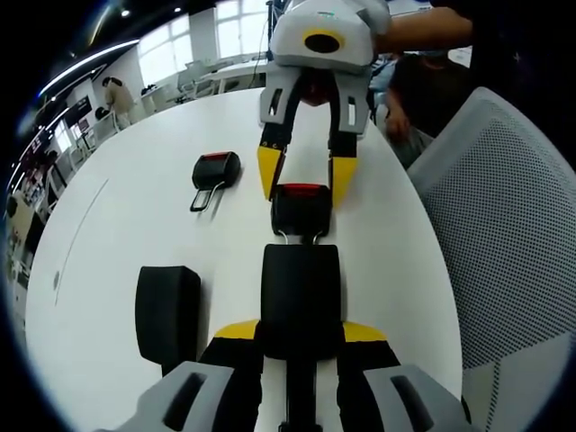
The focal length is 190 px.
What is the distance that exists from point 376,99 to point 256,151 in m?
1.435

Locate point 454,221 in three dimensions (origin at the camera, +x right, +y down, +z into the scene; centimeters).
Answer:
(19.5, -1.1, 17.8)

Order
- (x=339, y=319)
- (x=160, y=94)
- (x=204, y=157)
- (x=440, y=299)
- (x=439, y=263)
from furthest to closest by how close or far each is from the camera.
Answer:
(x=160, y=94), (x=204, y=157), (x=439, y=263), (x=440, y=299), (x=339, y=319)

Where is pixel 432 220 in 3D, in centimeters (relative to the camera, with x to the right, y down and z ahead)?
(18.1, -1.4, 20.9)

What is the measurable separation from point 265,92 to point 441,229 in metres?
0.256

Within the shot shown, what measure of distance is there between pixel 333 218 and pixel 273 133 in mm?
98

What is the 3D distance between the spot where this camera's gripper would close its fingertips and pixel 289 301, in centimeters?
2.2

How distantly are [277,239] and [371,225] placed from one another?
92 mm

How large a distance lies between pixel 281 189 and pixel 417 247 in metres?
0.144

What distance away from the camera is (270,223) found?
17.9 cm

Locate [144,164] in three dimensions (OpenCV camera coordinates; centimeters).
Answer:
(-29.2, -12.7, 26.2)

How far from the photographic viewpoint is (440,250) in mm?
160

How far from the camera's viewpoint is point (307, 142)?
262 millimetres

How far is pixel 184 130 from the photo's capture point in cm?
32.3

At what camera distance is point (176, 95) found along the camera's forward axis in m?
2.684

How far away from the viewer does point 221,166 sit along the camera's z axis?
0.193 m

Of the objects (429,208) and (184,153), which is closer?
(429,208)

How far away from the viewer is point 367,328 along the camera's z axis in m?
0.089

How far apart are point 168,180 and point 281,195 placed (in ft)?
0.618

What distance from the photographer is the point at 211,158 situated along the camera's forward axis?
7.87 inches

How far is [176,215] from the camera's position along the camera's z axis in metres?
0.187

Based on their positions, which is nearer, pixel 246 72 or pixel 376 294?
pixel 376 294

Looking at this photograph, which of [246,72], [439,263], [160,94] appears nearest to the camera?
[439,263]

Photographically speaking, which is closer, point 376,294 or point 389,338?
point 389,338

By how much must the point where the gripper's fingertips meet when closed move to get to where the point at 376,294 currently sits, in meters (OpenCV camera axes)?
(0.061, -0.006, 0.024)

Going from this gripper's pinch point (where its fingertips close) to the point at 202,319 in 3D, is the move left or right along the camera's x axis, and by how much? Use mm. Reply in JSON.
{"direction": "left", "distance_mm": 80}

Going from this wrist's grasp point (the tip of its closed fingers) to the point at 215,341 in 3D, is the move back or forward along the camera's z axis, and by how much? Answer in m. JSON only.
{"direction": "back", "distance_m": 0.039}
